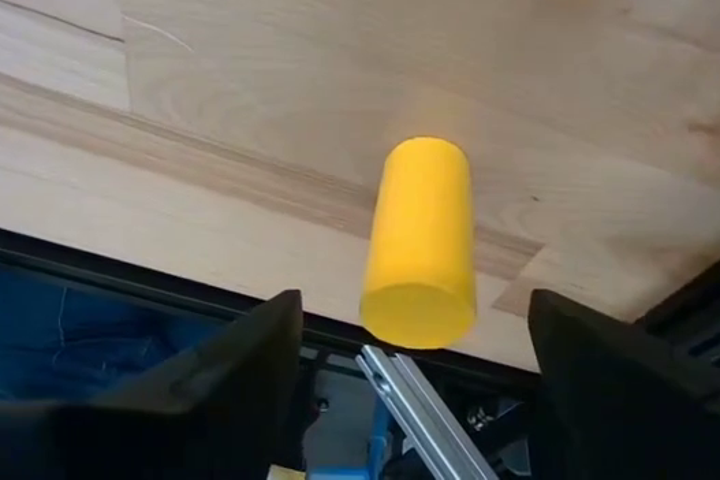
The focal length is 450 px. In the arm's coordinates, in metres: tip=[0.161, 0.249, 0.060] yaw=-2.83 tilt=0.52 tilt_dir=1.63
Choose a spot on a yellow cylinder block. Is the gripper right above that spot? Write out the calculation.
Yellow cylinder block: at (420, 244)
Where the gripper would land: (424, 310)
Gap right in the image ~ -0.002 m
Gap up in the image ~ 0.012 m
Image right, in the arm's axes = (cos(yaw), sin(yaw)) = (cos(-2.83), sin(-2.83)) = (-0.952, -0.307)
Image up, in the arm's axes = (-sin(yaw), cos(yaw)) = (0.307, -0.952)
Move = gap right * image right + gap up * image up = -0.002 * (-0.952, -0.307) + 0.012 * (0.307, -0.952) = (0.006, -0.011) m
Target = tip + move = (0.161, 0.249) + (0.006, -0.011) = (0.167, 0.238) m
Distance to move = sqrt(0.006**2 + (-0.011)**2) = 0.013 m
Lined up (within 0.02 m)? 0.013 < 0.02, so yes
